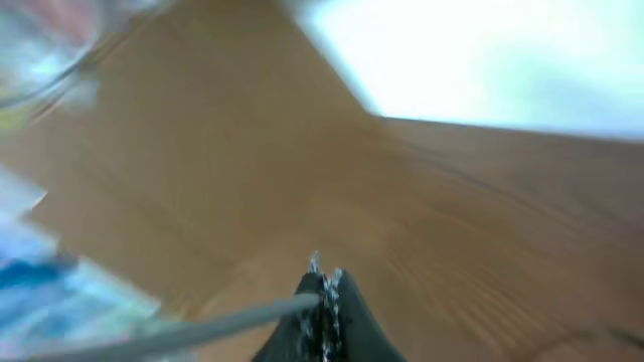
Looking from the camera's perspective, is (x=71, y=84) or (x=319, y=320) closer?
(x=319, y=320)

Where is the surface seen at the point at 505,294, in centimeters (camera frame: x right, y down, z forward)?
(23.4, 14.4, 40.6)

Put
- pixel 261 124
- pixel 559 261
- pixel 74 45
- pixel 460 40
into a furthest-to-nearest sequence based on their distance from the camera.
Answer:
pixel 261 124 → pixel 74 45 → pixel 460 40 → pixel 559 261

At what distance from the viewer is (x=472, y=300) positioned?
1.406 feet

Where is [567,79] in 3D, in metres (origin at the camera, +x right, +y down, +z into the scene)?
(0.344, -0.138, 0.448)

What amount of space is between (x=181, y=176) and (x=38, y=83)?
32.8 cm

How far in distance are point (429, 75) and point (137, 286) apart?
0.846 meters

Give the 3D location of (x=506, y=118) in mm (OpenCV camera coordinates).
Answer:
(341, -111, 589)

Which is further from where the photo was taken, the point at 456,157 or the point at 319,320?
the point at 456,157

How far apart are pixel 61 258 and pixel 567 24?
1019mm

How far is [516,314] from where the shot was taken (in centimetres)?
38.5

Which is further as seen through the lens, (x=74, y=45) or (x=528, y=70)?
(x=74, y=45)

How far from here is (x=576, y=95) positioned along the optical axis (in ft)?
1.499

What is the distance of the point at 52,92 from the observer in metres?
0.653

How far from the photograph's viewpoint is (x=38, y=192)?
69.0 cm

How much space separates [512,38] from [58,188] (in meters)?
0.898

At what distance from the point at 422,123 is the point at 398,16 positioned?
10.23 inches

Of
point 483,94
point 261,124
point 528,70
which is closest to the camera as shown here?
point 528,70

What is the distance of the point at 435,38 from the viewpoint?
1.835 ft

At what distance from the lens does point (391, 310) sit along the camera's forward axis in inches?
19.68

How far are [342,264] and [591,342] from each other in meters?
0.383

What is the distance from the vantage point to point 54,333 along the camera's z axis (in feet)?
2.517

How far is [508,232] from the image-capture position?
1.491ft
